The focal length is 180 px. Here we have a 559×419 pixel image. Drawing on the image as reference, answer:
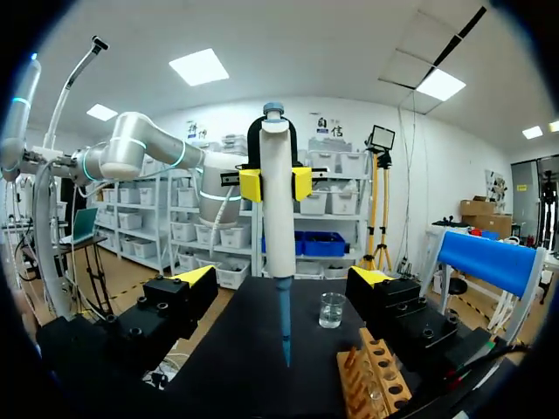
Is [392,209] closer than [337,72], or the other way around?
[337,72]

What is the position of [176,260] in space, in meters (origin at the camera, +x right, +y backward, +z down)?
(-1.517, -2.225, 0.811)

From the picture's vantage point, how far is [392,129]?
2.249m

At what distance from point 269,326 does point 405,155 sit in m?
2.794

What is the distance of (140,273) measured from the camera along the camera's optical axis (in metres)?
1.889

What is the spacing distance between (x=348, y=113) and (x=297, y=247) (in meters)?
1.986

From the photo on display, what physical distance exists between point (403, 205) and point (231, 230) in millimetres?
2298

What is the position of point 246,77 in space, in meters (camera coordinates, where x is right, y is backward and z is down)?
(-0.470, -1.932, -1.624)

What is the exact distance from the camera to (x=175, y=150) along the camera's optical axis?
0.517 metres

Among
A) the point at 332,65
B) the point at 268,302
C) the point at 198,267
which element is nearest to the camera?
the point at 268,302

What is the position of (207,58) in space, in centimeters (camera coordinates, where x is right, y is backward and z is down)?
(-83.1, -141.9, -159.6)

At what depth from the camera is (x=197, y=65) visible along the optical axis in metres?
1.506

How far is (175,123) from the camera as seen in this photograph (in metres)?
2.578

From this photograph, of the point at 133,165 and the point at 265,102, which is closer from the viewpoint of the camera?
the point at 133,165

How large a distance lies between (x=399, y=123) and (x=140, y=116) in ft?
10.022

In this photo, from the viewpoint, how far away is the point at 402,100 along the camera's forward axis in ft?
6.641

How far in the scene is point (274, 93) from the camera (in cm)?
234.9

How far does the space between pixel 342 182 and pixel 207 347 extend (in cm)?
213.7

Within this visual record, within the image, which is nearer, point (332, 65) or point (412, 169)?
point (332, 65)

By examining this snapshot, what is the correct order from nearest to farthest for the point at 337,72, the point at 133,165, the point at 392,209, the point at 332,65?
the point at 133,165, the point at 332,65, the point at 337,72, the point at 392,209

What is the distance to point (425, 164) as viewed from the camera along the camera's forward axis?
220.4 cm

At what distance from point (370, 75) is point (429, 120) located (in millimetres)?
1541

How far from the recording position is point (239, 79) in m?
1.976
